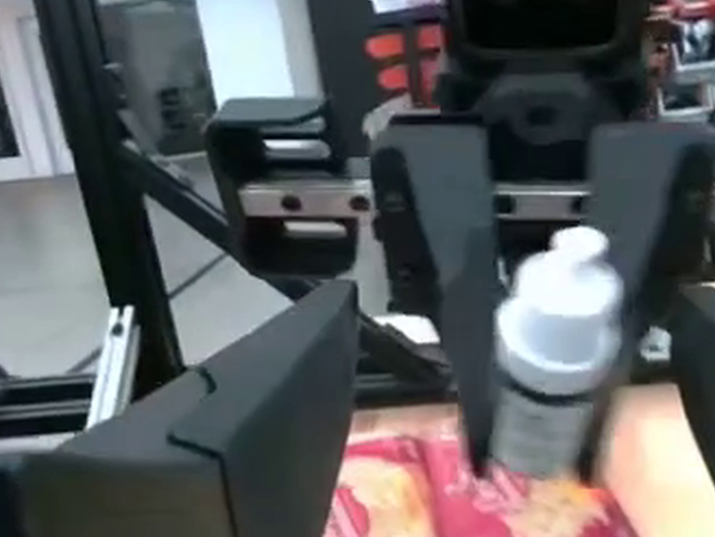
So how far away from us is the small bottle seen at (559, 313) in this picture? Reply in plain English.
=> Relative to the camera, the small bottle seen at (559, 313) sits at a depth of 10 centimetres.
